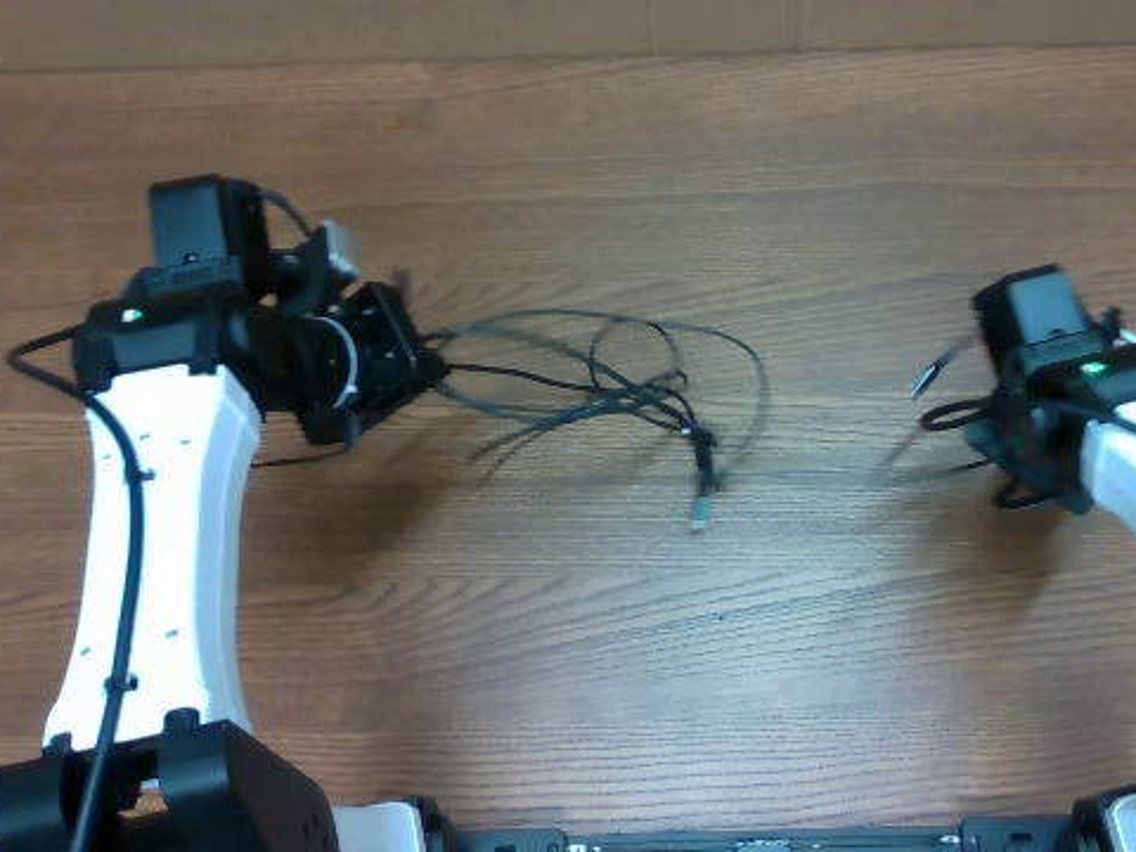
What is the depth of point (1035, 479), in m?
0.766
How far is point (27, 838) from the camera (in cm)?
39.2
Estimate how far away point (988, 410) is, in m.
0.778
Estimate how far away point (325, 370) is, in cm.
63.8
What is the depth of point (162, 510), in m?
0.458
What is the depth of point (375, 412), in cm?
69.5
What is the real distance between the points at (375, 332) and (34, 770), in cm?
33.7
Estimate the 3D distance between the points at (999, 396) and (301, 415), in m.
0.481
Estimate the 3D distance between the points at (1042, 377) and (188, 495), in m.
0.440
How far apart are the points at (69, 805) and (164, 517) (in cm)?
11.8
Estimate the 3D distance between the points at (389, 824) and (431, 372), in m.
0.293
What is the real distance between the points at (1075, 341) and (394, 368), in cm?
41.8
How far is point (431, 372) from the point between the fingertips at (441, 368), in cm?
3.1
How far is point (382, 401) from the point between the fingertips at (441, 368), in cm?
8.7
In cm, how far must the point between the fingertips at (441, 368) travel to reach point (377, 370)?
10.2
